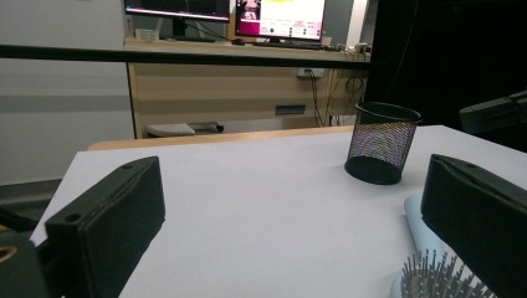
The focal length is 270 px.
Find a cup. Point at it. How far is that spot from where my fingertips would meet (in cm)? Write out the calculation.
Where the fingertips would meet: at (287, 166), depth: about 11.4 cm
Cup: at (387, 121), depth: about 34.2 cm
Forward = object depth - fingertip depth = 34.2 - 11.4 = 22.8 cm
Right of the fingertips: about 14.7 cm
Down from the fingertips: about -4.3 cm
Straight-line distance = sqrt(forward^2 + right^2 + down^2) = sqrt(22.8^2 + 14.7^2 + (-4.3)^2) = 27.5 cm
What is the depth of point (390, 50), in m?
1.479
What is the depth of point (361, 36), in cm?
498.4
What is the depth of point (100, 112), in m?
1.294
